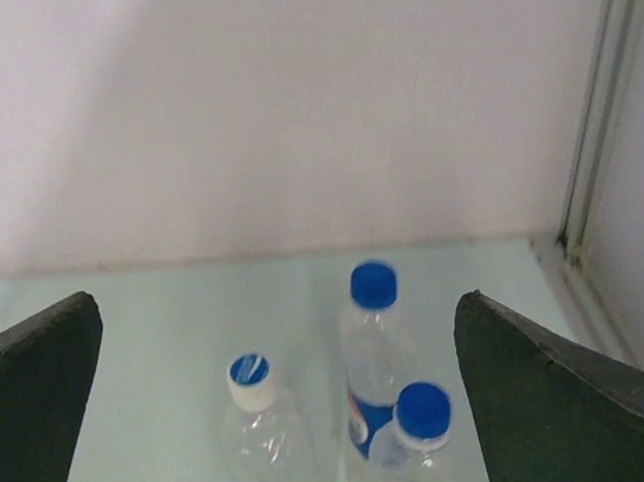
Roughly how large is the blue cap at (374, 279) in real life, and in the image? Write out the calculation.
Physical size ≈ 3.2 cm
Edges: (374, 260), (374, 309)
Size in pixels = 309 - 260 = 49 px
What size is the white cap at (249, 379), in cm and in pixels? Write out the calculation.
Physical size ≈ 3.7 cm
Edges: (243, 356), (259, 411)
Size in pixels = sqrt((259 - 243)^2 + (411 - 356)^2) = 57 px
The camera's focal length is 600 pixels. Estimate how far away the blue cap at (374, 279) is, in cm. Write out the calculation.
Depth = focal length * physical size / size in pixels = 600 * 3.2 / 49 = 39.2 cm
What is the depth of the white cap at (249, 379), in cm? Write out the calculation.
Depth = focal length * physical size / size in pixels = 600 * 3.7 / 57 = 38.9 cm
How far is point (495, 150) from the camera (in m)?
0.721
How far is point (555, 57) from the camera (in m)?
0.654
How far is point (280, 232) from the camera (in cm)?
79.7
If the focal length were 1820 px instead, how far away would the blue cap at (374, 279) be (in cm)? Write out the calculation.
Depth = focal length * physical size / size in pixels = 1820 * 3.2 / 49 = 118.9 cm
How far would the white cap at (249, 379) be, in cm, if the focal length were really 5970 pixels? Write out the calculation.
Depth = focal length * physical size / size in pixels = 5970 * 3.7 / 57 = 387.5 cm
